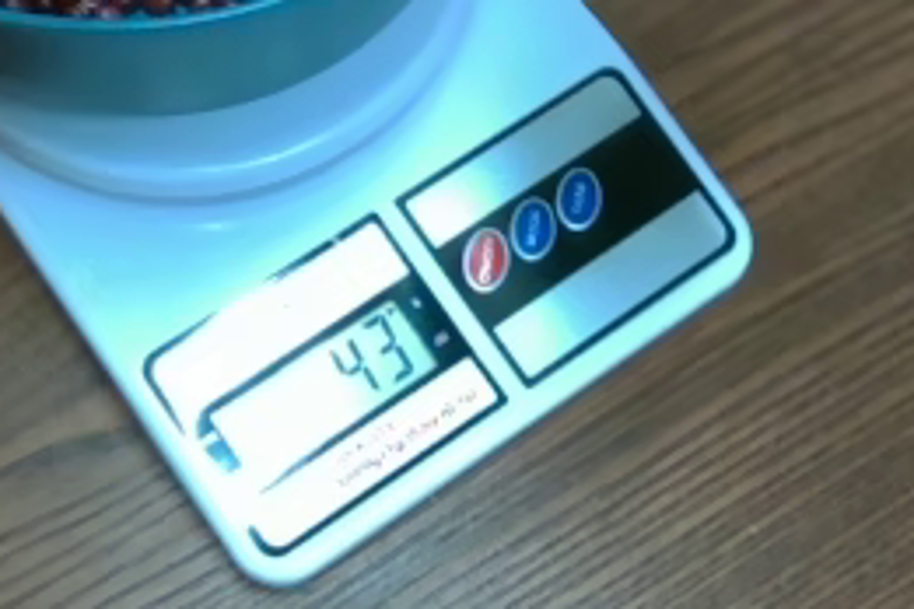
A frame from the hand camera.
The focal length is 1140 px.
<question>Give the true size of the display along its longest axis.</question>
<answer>5.2 centimeters end to end.</answer>
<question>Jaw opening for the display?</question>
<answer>I'd estimate 2.1 centimeters.</answer>
